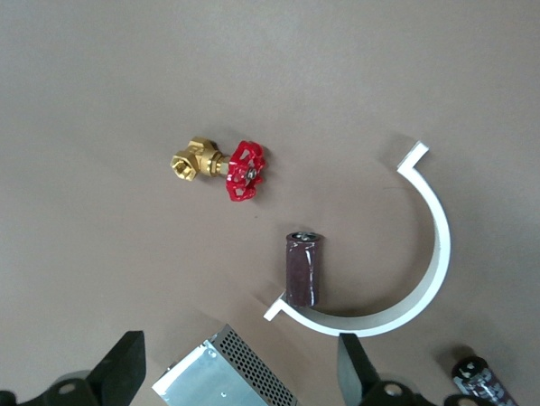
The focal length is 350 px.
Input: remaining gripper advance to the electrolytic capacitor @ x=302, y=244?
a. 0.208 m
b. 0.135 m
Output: b.
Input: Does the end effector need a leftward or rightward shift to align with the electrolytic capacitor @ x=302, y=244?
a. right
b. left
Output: a.
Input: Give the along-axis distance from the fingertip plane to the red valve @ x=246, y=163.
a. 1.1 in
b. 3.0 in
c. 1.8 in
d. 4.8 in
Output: d.
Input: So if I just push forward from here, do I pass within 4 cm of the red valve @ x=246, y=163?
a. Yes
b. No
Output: b.
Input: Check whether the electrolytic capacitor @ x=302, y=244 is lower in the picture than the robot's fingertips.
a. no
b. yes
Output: a.
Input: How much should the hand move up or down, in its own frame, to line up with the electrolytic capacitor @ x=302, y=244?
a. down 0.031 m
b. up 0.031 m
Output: b.
